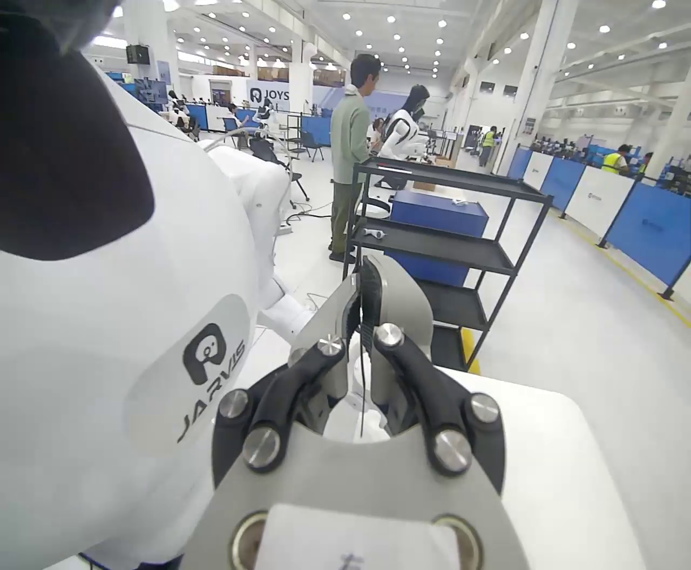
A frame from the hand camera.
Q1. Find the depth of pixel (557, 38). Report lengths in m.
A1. 3.87 m.

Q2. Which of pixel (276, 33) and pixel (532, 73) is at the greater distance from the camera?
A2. Pixel (276, 33).

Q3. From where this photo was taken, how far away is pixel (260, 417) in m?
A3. 0.06 m.

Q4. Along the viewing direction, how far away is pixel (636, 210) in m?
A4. 3.36 m.

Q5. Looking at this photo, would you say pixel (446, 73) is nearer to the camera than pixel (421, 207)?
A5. No.

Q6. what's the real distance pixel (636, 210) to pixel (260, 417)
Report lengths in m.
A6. 5.24 m.

